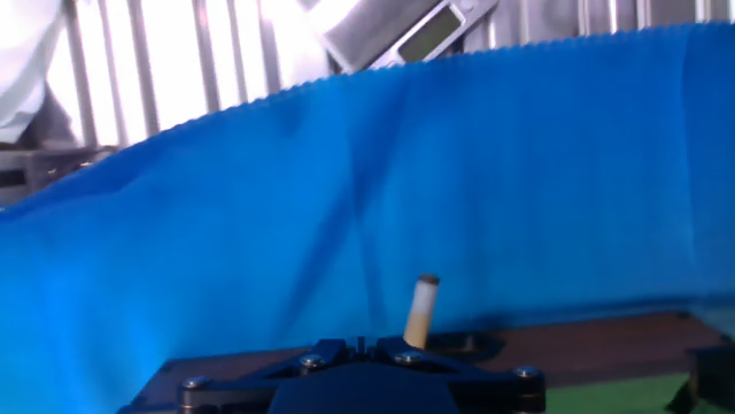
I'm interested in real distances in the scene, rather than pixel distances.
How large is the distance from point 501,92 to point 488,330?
15.7 cm

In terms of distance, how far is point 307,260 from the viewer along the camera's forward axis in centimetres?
34.2

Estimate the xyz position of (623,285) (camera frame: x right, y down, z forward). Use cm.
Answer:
(17.0, 5.6, 35.1)

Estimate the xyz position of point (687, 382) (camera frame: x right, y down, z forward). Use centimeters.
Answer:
(19.0, 10.8, 31.3)

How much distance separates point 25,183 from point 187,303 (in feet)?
0.39

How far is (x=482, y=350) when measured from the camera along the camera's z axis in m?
0.32

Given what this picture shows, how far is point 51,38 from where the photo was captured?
0.32 meters

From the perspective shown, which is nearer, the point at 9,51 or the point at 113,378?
the point at 9,51

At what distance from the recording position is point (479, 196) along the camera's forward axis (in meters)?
0.34

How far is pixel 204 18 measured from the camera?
324mm

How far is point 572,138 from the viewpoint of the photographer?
0.34m

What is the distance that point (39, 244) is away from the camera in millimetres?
335

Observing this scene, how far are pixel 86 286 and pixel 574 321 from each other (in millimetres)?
324

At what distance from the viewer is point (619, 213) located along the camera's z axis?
34.6 cm

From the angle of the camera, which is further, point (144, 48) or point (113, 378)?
point (113, 378)

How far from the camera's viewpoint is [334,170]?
13.26 inches

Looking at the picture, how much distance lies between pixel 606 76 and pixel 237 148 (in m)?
0.24

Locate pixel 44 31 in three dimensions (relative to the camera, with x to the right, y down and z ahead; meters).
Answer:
(-0.201, -0.104, 0.319)

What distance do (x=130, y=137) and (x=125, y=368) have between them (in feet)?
0.50

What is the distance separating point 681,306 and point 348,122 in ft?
0.84
